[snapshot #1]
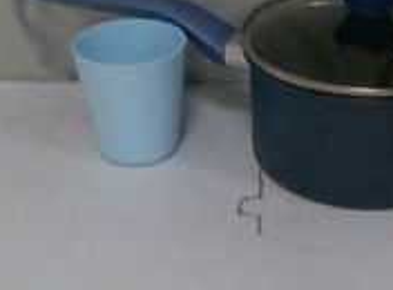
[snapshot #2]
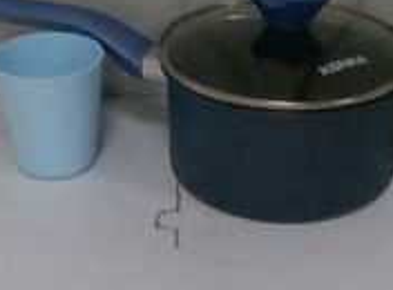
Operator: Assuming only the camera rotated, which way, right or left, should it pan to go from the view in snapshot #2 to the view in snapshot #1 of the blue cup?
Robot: left
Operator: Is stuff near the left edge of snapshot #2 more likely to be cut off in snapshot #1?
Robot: no
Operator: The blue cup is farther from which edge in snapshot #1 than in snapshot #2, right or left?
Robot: left
